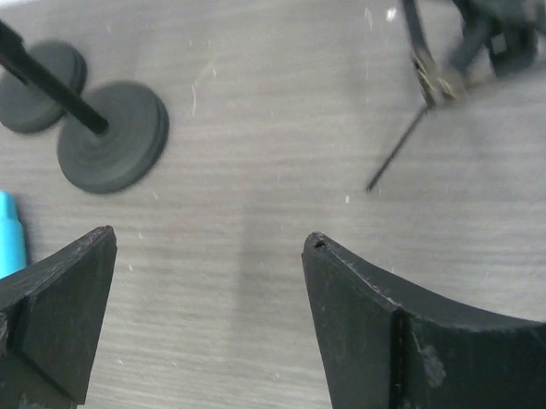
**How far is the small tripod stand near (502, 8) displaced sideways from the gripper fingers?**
Estimate: 16.6 cm to the right.

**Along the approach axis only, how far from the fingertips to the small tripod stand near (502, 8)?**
It's 14.2 cm.

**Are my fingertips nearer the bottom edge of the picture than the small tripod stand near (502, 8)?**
Yes.

